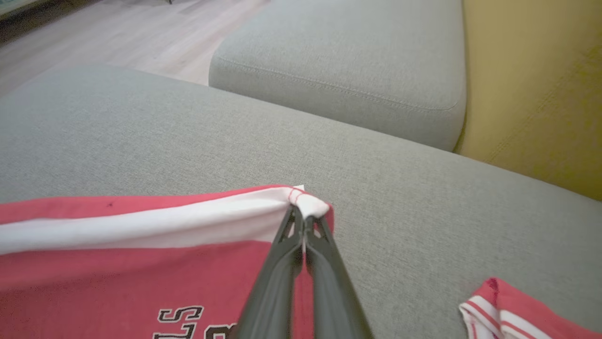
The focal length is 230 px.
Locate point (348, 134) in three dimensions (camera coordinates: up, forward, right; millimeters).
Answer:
(71, 306, 61)

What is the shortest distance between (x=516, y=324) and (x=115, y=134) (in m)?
0.441

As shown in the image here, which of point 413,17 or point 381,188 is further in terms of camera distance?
point 413,17

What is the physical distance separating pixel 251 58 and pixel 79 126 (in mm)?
316

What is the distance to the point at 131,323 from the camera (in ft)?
0.535

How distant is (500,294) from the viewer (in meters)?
0.171

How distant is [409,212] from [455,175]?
0.090 metres

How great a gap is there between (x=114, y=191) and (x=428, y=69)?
551 mm

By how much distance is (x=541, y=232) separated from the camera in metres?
0.230

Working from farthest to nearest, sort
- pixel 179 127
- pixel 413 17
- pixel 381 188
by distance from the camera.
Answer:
pixel 413 17, pixel 179 127, pixel 381 188

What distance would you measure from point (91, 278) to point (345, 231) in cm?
21.3

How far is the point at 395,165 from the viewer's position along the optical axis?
271mm

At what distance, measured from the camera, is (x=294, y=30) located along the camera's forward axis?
50.2 cm

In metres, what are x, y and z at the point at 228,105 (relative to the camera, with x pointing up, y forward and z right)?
(0.120, 0.335, -0.106)

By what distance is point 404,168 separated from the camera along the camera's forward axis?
270 mm

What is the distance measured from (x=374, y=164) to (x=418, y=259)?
4.53 inches

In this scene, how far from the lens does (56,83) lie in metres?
0.375

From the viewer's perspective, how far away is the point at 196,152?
0.272 meters

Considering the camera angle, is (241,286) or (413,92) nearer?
(241,286)

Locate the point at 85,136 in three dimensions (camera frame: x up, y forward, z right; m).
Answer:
(0.066, 0.288, -0.276)

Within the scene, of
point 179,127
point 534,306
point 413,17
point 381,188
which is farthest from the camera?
point 413,17

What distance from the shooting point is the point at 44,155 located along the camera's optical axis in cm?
26.9
